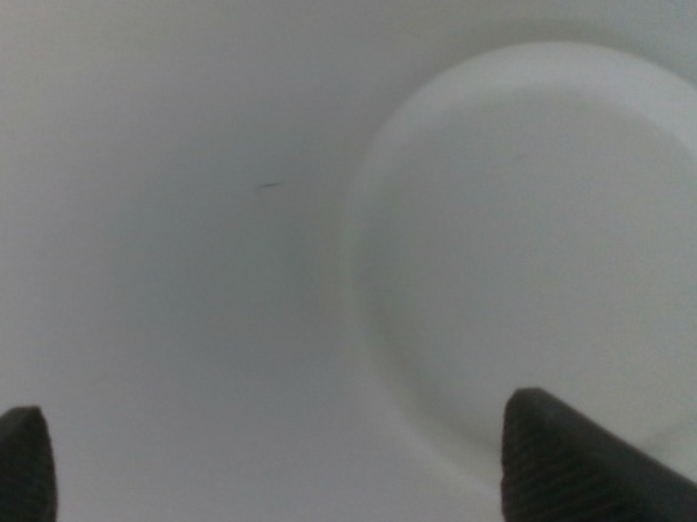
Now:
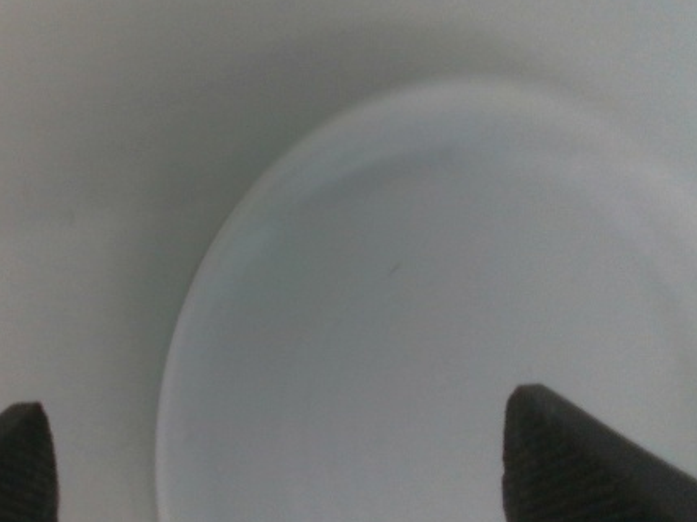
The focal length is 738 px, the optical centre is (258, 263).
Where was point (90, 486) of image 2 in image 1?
out of view
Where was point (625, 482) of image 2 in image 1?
on the gripper
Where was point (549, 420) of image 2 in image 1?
on the gripper
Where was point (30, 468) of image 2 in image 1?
on the gripper
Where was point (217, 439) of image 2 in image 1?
out of view
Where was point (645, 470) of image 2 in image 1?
on the gripper
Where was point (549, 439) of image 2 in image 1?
on the gripper
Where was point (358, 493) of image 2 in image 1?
out of view
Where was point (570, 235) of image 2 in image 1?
out of view
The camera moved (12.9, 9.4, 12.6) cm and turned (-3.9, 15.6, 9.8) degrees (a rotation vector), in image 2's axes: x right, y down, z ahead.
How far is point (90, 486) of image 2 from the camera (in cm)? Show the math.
Same point in image 1: out of view, so can't triangulate
Depth ~ 18.3 cm
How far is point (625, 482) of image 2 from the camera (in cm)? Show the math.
Same point in image 1: it moves with the camera, so can't triangulate
Depth ~ 8.6 cm
